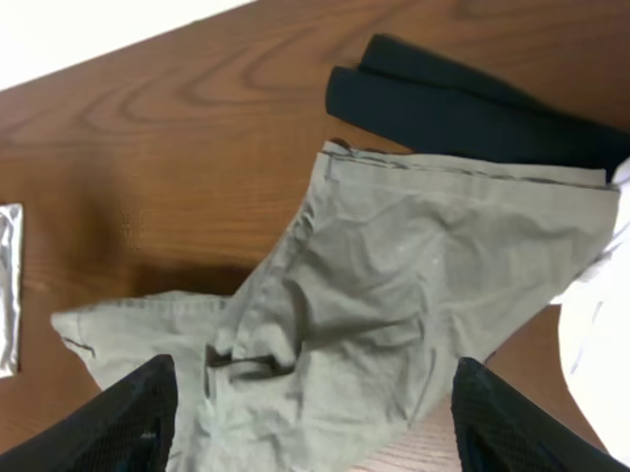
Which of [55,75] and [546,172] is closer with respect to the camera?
[546,172]

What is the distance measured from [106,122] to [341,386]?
0.481m

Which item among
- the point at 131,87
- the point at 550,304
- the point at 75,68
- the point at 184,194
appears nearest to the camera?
the point at 550,304

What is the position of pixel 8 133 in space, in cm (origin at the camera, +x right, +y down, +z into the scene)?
(-50.8, -17.1, 69.9)

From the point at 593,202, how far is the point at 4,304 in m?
0.689

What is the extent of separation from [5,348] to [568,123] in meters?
0.695

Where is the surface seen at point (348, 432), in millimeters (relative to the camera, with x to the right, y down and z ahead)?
(29, 168, 363)

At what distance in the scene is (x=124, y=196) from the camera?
1.790 feet

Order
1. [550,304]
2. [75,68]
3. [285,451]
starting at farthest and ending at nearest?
[75,68] → [285,451] → [550,304]

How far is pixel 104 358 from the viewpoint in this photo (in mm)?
393

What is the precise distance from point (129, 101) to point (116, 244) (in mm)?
201

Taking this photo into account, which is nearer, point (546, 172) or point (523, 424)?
point (523, 424)

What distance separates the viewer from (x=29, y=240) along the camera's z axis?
61.2cm

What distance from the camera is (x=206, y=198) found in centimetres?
48.6

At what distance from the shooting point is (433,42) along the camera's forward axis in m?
0.403

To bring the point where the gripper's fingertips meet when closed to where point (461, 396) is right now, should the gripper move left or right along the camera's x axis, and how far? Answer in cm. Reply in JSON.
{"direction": "right", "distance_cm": 3.1}

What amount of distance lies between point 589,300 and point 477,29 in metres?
0.256

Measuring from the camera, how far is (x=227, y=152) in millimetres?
486

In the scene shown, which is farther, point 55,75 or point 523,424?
point 55,75

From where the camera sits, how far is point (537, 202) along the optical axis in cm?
32.0

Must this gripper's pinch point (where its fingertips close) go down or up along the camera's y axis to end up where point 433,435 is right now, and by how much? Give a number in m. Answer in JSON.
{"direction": "down", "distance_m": 0.123}

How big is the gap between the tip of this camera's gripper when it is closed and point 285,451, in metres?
0.318

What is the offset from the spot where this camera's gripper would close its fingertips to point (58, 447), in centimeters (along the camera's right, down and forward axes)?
(-3.5, -0.6, -3.7)

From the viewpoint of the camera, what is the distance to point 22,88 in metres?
0.708

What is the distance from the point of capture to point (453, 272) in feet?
1.153

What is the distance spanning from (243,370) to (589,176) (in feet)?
1.027

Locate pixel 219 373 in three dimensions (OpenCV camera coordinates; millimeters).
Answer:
(-83, 120, 374)
